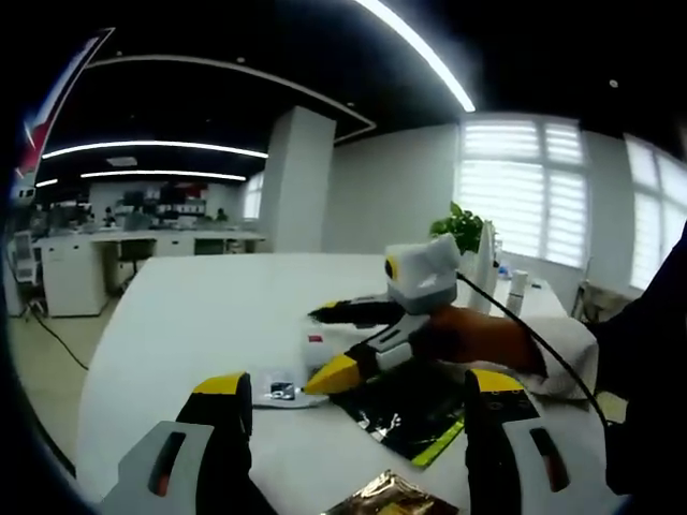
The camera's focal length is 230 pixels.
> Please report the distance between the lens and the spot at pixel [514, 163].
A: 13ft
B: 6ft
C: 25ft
B
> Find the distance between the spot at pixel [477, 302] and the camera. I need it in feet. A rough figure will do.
1ft
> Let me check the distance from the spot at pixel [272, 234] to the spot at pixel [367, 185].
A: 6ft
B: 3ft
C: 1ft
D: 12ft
A
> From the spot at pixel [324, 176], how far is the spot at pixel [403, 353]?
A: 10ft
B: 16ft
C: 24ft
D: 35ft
A
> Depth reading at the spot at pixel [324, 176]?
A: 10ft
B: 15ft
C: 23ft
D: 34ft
A
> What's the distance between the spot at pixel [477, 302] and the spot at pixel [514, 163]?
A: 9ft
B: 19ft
A
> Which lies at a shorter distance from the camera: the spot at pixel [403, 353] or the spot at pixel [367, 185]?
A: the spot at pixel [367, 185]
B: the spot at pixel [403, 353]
B
